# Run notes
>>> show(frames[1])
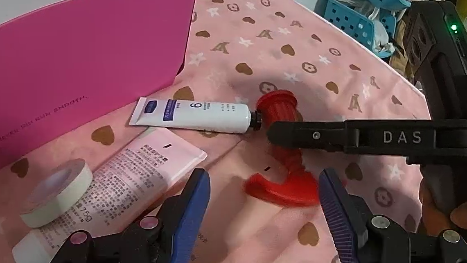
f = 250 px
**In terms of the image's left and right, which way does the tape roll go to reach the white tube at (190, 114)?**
right

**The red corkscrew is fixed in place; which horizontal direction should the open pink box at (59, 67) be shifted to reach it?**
right

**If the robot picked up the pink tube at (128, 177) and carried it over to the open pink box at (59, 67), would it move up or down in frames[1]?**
up

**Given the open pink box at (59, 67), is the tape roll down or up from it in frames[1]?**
down

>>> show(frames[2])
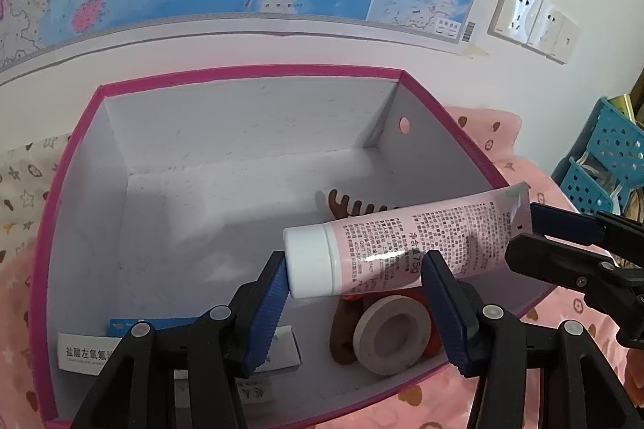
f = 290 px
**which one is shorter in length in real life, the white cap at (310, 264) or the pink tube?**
the white cap

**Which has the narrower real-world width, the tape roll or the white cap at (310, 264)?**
the white cap

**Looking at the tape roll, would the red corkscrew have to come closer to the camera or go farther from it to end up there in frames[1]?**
closer

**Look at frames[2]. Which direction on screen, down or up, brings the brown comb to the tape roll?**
down

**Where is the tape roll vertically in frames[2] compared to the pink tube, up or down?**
down

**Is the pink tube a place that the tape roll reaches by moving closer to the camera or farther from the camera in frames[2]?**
closer

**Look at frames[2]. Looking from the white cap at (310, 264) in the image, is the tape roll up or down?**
down

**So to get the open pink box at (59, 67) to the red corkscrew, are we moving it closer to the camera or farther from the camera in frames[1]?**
farther

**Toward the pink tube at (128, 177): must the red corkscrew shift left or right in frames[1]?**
left

